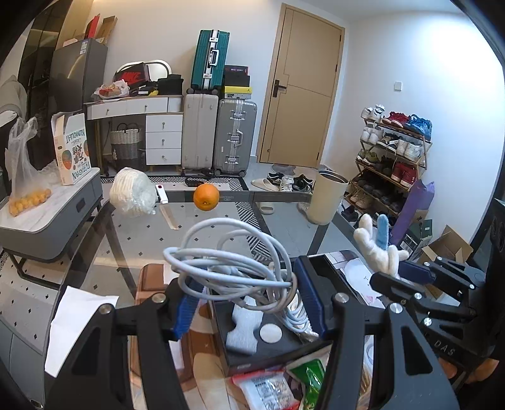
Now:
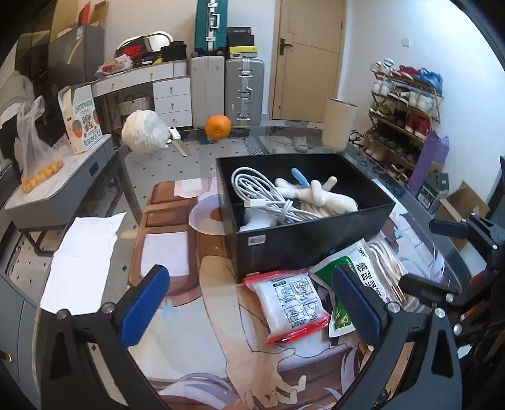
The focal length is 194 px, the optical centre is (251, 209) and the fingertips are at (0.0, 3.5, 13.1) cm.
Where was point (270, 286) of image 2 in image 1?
[253, 386]
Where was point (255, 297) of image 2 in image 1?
[240, 391]
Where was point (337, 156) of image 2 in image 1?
[323, 258]
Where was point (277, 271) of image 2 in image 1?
[259, 370]
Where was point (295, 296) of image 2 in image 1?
[272, 393]
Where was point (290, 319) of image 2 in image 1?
[268, 408]
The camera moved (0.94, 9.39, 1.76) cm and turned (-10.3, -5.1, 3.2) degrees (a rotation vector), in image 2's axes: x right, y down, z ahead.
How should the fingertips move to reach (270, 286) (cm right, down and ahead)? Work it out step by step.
Same point in image 1: (253, 386)
Lens distortion: too large to triangulate
Estimated depth ≈ 15.4 cm
Right of the camera ≈ 1.6 cm
Down from the camera ≈ 6.4 cm
Offset = (right, down, depth) - fingertips = (1.6, 6.4, 15.4) - (0.0, 3.5, 13.1) = (1.6, 2.9, 2.3) cm
If I closed now, would that point be between the fingertips? no
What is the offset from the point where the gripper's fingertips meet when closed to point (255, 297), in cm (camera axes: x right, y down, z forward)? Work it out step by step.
Same point in image 1: (240, 391)
Lens distortion: too large to triangulate
Estimated depth ≈ 17.0 cm
Right of the camera ≈ 0.3 cm
Down from the camera ≈ 8.2 cm
Offset = (right, down, depth) - fingertips = (0.3, 8.2, 17.0) - (0.0, 3.5, 13.1) = (0.3, 4.7, 3.9) cm
If I closed now, would that point be between the fingertips? no
